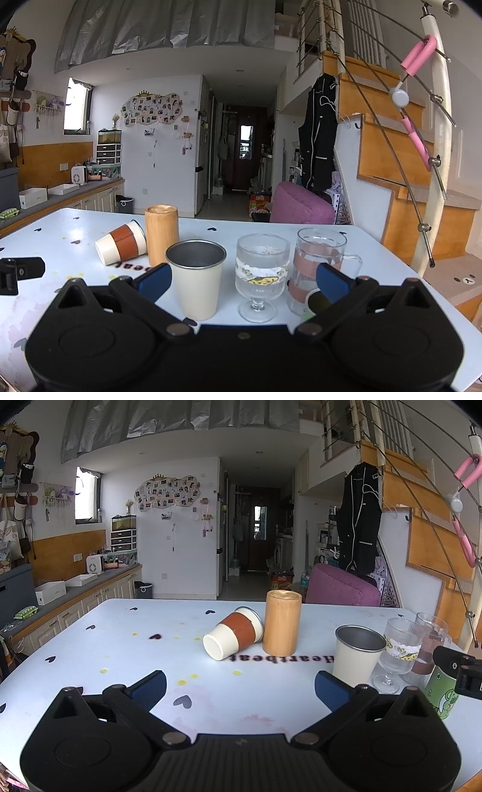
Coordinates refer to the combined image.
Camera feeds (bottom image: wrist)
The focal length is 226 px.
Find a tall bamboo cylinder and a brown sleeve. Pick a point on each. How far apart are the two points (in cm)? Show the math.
Tall bamboo cylinder: at (282, 625), depth ~ 42.0 cm
Brown sleeve: at (241, 632), depth ~ 42.5 cm
Difference across the image ~ 7.8 cm
Depth difference = 42.5 - 42.0 = 0.5 cm
Total distance = sqrt(difference across the image**2 + depth difference**2) = sqrt(7.8**2 + 0.5**2) = 7.8 cm
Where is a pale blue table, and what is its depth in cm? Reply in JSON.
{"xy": [90, 641], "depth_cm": 46.1}
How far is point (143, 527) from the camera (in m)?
2.668
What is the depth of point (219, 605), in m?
0.716
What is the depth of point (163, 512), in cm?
260.9
